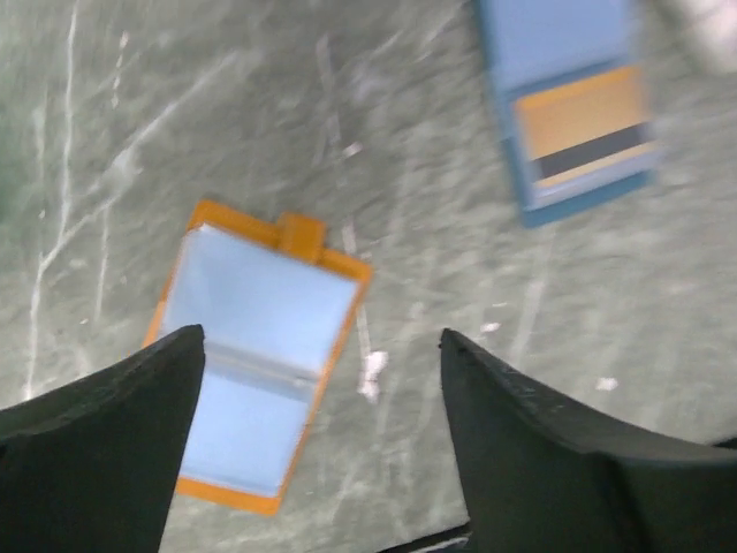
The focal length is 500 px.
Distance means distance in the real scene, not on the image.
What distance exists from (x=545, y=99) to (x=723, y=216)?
0.588 feet

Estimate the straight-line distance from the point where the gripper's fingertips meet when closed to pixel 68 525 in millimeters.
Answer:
84

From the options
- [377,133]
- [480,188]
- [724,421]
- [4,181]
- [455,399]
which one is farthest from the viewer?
[724,421]

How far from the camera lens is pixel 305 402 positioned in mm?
289

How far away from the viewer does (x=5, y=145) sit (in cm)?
22.9

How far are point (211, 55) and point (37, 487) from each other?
239 mm

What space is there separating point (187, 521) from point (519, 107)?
0.31 metres

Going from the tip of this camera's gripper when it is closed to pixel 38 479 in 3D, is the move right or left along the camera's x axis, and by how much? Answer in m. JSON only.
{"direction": "left", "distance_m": 0.031}

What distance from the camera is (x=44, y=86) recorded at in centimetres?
23.1

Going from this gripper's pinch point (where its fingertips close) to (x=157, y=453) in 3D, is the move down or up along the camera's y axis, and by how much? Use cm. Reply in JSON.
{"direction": "down", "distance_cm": 2.1}

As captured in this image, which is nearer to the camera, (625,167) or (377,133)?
(377,133)

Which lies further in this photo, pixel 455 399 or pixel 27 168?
pixel 27 168

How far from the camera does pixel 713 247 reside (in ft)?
1.22

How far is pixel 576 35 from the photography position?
0.30 m

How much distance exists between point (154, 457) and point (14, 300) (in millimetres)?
188

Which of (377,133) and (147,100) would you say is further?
(377,133)

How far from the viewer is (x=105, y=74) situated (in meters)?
0.24

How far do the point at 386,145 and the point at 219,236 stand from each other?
108 millimetres

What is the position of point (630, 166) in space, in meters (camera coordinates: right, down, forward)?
(0.164, -0.069, 0.319)

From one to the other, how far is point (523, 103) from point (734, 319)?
247 millimetres

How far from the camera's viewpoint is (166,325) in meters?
0.26

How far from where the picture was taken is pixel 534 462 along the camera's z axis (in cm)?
7.8

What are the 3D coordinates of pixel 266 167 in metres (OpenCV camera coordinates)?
(-0.056, -0.059, 0.268)

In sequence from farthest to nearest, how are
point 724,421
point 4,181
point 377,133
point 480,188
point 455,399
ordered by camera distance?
point 724,421
point 480,188
point 377,133
point 4,181
point 455,399

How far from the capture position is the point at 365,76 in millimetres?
278

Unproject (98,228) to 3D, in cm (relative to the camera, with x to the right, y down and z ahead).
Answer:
(-13.9, -2.5, 24.7)

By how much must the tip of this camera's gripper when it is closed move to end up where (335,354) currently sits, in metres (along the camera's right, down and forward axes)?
(-0.005, 0.027, 0.144)
